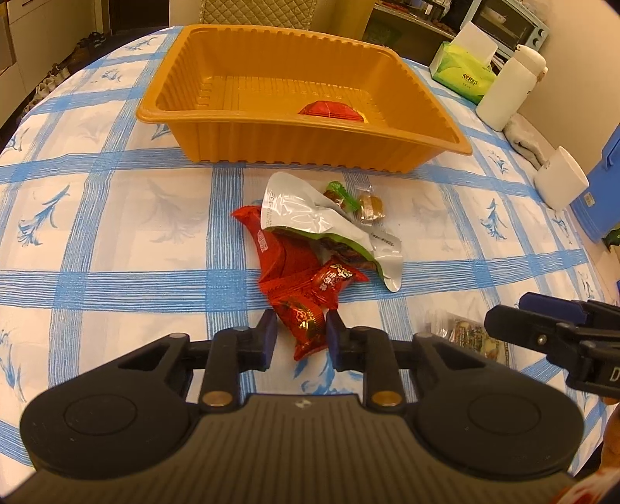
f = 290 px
(1) Which of the red candy wrapper located at (305, 326) and point (498, 207) is at the greater distance from the camera?
Solution: Point (498, 207)
(2) The red candy wrapper located at (305, 326) is how far from point (123, 212) (cm)?
Solution: Roughly 15.7 centimetres
(3) Give the depth of the checked tablecloth located at (116, 233) relative to the camera. (Unit: cm)
Solution: Roughly 17.8 centimetres
(4) What's the camera depth reading for point (159, 226) (cm)?
Solution: Roughly 18.9 centimetres
